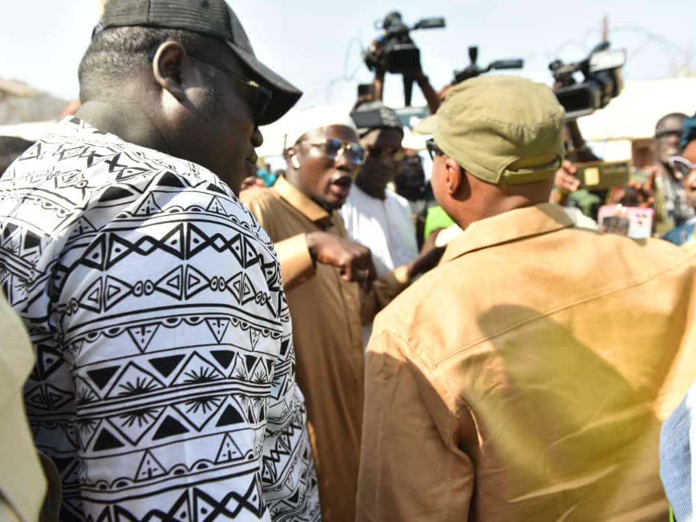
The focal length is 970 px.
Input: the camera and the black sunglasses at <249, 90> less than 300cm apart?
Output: Yes
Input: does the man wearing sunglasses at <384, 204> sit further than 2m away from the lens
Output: Yes
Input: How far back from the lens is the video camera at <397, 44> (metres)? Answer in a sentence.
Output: The z-distance from the camera to the video camera at <397, 44> is 3.47m.
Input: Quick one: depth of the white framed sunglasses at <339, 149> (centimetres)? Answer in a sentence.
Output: Seen from the camera, the white framed sunglasses at <339, 149> lies at a depth of 254cm.
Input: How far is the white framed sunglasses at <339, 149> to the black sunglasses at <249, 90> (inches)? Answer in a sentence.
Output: The vector from the white framed sunglasses at <339, 149> to the black sunglasses at <249, 90> has a length of 45in.
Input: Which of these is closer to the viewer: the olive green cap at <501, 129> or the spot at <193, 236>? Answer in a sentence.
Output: Looking at the olive green cap at <501, 129> and the spot at <193, 236>, what sits nearer the lens is the spot at <193, 236>.
